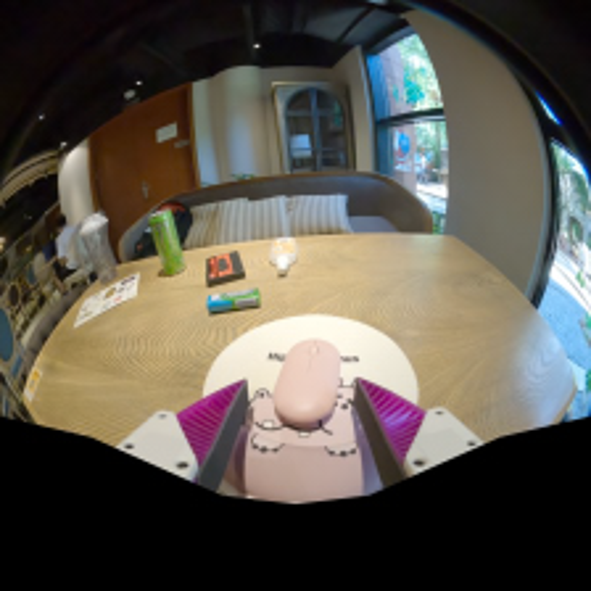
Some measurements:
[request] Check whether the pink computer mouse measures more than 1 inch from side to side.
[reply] yes
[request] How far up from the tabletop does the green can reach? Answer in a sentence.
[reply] Its top is 5.7 inches up.
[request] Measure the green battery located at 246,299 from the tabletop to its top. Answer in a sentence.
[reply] It stands 0.9 inches high.
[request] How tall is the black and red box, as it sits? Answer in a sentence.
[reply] Its top is 0.7 inches up.
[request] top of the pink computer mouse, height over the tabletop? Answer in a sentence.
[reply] Its top is 0.8 inches up.
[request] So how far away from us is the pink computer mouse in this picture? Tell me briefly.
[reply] 8.2 inches or so.
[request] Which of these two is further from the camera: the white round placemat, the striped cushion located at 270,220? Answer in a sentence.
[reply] The more distant is the striped cushion.
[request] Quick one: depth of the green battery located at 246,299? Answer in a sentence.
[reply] The depth is 13.6 inches.
